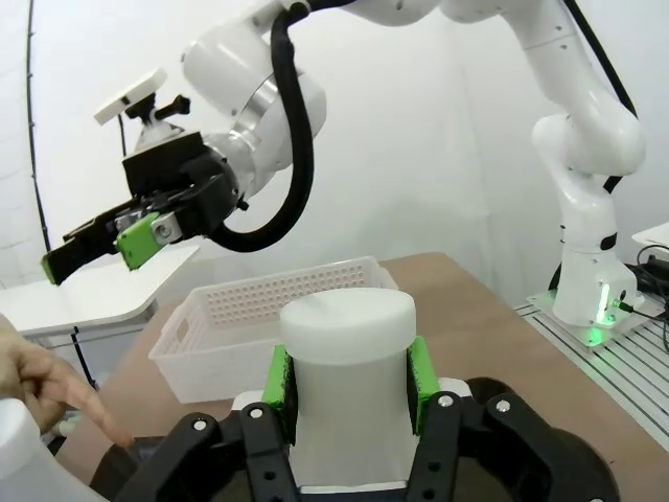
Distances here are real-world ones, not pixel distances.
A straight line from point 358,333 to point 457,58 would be 1.371 metres long.
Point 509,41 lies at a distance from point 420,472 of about 1.440 metres.
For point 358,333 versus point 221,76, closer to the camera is point 358,333.
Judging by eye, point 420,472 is 0.079 metres from the camera.
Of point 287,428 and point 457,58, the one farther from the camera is point 457,58.
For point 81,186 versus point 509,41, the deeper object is point 81,186.
